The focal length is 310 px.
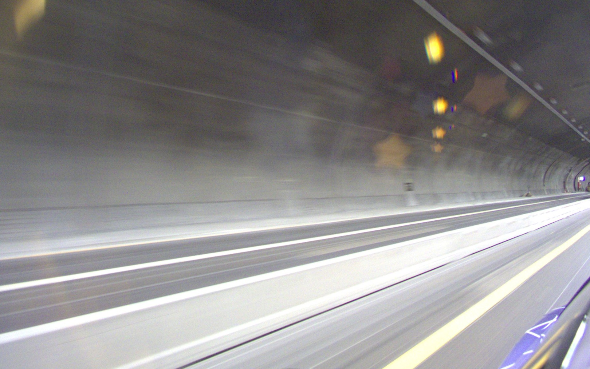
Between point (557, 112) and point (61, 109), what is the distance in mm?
34343

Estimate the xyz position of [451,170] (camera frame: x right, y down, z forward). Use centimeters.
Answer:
(1211, -74, 2306)

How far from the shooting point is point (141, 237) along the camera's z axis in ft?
25.4

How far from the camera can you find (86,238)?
7548mm

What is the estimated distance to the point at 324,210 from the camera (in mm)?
13841

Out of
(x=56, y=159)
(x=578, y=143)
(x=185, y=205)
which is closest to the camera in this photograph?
(x=56, y=159)

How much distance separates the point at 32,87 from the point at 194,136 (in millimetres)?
4091

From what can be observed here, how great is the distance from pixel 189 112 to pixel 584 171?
294ft

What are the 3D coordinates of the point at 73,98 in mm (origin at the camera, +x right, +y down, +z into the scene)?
(-5501, -2005, 7722)

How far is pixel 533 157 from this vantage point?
36004 mm

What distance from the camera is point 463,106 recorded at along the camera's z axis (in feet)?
61.3

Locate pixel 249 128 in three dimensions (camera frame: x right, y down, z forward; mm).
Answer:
(-1516, -1841, 11158)

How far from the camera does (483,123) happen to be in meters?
21.9

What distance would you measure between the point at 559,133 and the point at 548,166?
1285cm

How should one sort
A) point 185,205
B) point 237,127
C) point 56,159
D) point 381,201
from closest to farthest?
1. point 56,159
2. point 185,205
3. point 237,127
4. point 381,201

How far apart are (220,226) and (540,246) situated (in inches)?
333

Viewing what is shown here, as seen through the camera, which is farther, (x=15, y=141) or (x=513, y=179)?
(x=513, y=179)

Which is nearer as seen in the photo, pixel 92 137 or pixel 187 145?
pixel 92 137

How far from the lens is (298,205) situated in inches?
507

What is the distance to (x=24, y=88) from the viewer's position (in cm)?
710

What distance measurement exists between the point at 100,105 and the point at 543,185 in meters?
53.7

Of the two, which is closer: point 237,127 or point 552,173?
point 237,127

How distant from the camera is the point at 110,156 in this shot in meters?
8.52
